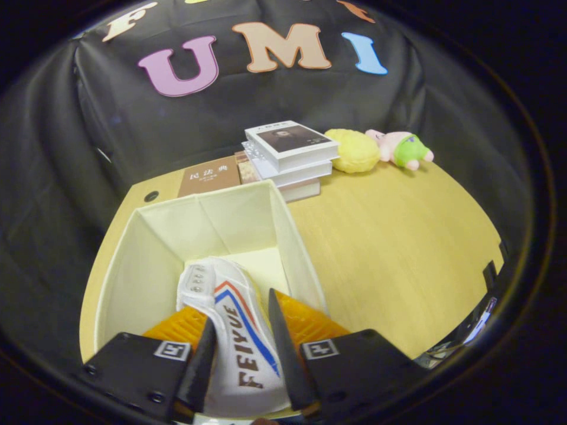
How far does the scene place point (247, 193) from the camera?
0.783 feet

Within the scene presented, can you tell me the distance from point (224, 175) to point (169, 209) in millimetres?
302

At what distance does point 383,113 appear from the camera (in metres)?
0.754

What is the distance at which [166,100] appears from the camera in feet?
1.772

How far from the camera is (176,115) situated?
0.606 meters

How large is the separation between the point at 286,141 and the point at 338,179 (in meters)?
0.181

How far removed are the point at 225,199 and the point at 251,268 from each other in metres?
0.138

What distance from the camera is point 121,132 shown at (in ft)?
1.757

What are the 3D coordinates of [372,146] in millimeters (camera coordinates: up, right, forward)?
(212, 260, 481)

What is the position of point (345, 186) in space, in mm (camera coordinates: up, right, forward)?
(77, 165, 487)

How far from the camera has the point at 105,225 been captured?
546 millimetres

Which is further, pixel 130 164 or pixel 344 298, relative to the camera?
pixel 130 164

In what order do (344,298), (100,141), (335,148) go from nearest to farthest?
(344,298) → (335,148) → (100,141)

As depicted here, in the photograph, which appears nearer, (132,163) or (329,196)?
(329,196)

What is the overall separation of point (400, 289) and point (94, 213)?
995 millimetres

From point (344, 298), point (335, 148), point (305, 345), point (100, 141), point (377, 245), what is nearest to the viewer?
point (305, 345)

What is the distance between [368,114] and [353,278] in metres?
0.877

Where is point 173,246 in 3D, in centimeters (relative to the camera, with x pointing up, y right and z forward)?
(-6.2, -17.4, 27.1)

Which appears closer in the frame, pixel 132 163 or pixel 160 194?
pixel 160 194

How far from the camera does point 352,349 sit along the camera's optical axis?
2.29 inches

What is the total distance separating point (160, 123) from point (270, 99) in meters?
0.471

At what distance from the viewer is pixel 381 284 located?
0.927 feet

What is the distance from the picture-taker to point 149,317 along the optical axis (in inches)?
6.31
